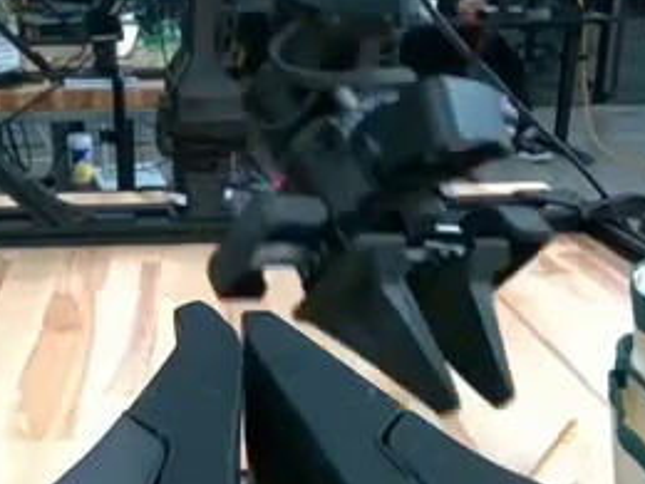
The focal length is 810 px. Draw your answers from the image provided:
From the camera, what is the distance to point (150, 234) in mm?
745

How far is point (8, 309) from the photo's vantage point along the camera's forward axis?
0.596 meters

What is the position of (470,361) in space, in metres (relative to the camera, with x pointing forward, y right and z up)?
(0.386, 0.065, -0.054)

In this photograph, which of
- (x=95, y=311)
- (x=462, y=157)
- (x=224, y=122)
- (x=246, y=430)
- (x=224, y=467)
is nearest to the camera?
(x=224, y=467)

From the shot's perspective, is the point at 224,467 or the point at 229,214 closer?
the point at 224,467

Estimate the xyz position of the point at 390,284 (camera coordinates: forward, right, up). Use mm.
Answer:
(364, 28, -18)

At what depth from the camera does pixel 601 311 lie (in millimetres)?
647

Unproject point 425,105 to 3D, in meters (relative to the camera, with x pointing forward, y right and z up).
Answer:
(0.357, 0.042, 0.059)

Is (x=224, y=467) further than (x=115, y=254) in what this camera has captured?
No

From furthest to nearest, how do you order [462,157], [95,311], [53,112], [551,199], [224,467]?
[53,112]
[551,199]
[95,311]
[462,157]
[224,467]

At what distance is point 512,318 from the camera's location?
2.051ft

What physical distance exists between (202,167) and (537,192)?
13.84 inches

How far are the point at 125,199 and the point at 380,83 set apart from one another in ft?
1.570

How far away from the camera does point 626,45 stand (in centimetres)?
501.0

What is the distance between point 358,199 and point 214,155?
1.303ft

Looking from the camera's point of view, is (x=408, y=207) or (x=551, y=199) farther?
(x=551, y=199)

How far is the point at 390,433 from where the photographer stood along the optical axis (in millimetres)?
74

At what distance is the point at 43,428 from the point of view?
44.7 centimetres

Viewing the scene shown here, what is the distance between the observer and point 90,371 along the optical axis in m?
0.513

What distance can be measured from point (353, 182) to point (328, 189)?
1.3cm

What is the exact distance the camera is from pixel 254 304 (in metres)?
0.623

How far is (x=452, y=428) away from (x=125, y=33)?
1543mm

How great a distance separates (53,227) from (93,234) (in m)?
0.039
